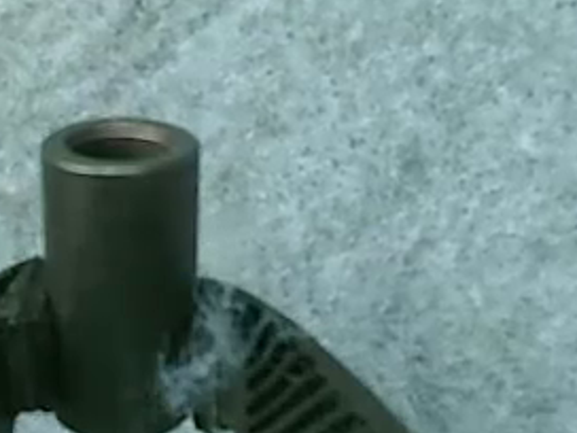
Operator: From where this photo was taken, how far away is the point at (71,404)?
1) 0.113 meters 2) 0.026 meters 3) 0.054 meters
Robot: 1) 0.113 meters
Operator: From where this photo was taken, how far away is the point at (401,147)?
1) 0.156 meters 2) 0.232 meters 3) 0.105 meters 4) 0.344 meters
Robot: 1) 0.156 meters
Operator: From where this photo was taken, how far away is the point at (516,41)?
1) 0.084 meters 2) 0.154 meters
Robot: 2) 0.154 meters
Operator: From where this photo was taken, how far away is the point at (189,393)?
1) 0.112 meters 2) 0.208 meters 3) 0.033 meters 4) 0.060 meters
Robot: 1) 0.112 meters
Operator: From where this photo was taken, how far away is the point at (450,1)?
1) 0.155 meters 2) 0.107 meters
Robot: 1) 0.155 meters
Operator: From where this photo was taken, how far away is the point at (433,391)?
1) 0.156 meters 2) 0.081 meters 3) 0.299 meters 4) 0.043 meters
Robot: 1) 0.156 meters
